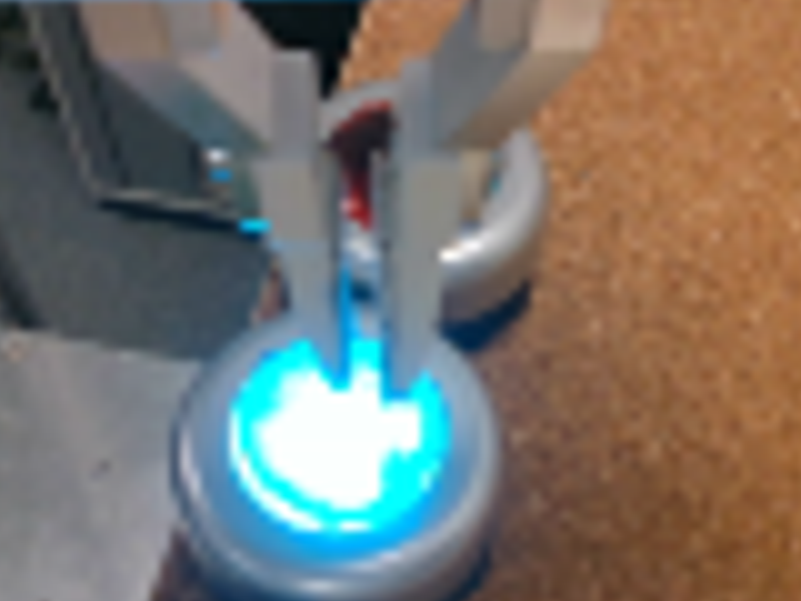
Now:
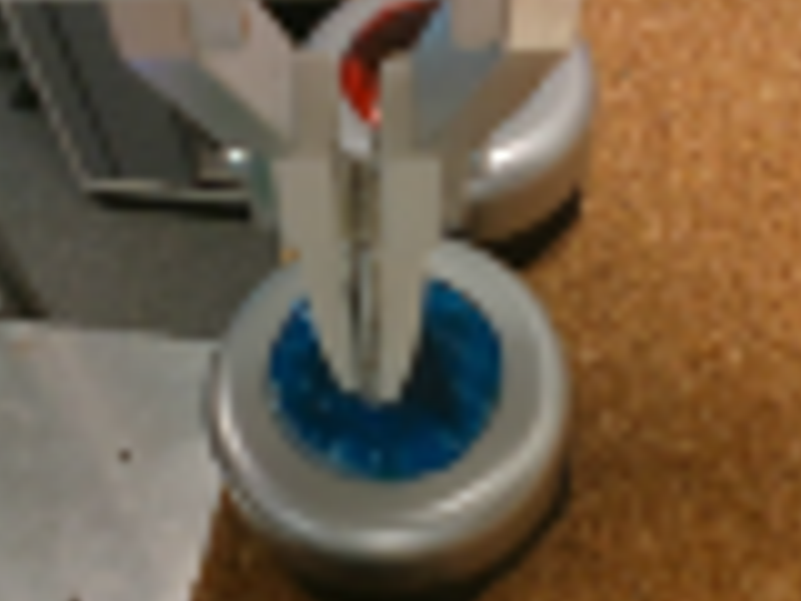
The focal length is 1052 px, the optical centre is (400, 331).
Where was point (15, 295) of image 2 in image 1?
[12, 304]
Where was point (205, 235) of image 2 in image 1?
[206, 249]
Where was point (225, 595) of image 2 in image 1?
out of view
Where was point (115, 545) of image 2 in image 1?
[85, 556]
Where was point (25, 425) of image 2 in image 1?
[9, 431]
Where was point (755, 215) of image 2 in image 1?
[687, 319]
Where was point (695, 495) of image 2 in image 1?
[603, 577]
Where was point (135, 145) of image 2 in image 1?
[145, 156]
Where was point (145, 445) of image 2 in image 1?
[124, 460]
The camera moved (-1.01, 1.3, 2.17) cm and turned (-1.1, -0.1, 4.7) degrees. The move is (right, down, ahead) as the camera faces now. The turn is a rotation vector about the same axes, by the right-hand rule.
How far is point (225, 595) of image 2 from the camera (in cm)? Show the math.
Match in image 1: out of view, so can't triangulate
Depth by eye ≈ 20.7 cm
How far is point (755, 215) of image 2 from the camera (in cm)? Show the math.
Match in image 1: (687, 319)
Lens distortion: small
Corrected for the turn = (687, 319) rotated by (1.1, 0.1, -4.7) degrees = (686, 275)
Shift in x = 686 − 755 = -69 px
Pixels from centre = 686 − 400 = 286 px
Depth = (focal length × move right − pixels from centre × move ahead) ÷ shift = (1052 × (-1.01) − 286 × 2.17) ÷ (-69) = (-1062.52 − 620.62) ÷ (-69) = -1683.14 ÷ (-69) = 24.4 cm
